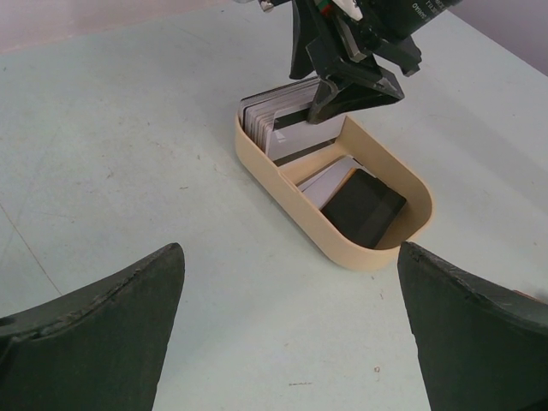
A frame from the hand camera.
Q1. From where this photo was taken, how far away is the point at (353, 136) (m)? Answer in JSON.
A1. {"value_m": 0.349}

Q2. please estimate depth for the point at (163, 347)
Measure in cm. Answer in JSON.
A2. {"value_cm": 12.7}

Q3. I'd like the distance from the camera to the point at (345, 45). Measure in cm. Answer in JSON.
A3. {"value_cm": 19.4}

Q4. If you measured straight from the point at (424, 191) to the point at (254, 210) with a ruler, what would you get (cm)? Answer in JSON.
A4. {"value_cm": 14.5}

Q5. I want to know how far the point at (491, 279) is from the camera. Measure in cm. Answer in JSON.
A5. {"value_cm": 31.1}

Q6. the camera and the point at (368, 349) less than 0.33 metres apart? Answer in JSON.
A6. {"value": true}

